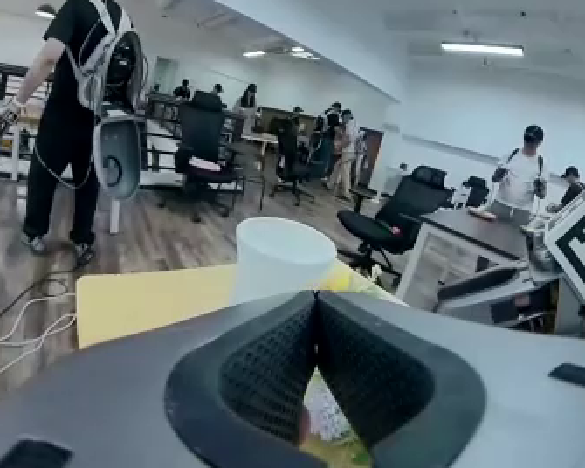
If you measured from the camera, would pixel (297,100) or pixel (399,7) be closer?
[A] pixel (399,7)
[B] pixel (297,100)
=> A
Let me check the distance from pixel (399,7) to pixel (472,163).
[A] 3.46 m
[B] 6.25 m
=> A
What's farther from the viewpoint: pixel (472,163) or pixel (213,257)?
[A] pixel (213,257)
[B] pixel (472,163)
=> B
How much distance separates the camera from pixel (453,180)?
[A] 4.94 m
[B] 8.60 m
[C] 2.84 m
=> A
